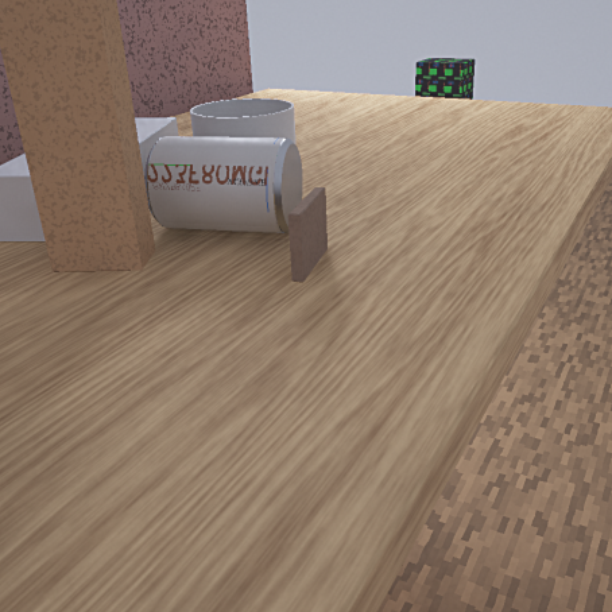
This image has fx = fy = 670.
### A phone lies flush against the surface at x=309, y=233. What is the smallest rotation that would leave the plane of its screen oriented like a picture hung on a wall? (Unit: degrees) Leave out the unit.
0

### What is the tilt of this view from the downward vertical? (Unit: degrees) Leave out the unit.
63

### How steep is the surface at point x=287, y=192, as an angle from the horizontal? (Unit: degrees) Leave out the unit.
90

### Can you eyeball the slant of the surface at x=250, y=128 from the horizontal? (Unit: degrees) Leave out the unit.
90

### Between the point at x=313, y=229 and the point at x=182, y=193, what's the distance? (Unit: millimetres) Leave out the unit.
116

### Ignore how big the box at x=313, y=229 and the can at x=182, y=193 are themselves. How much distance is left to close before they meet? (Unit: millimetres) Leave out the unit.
27

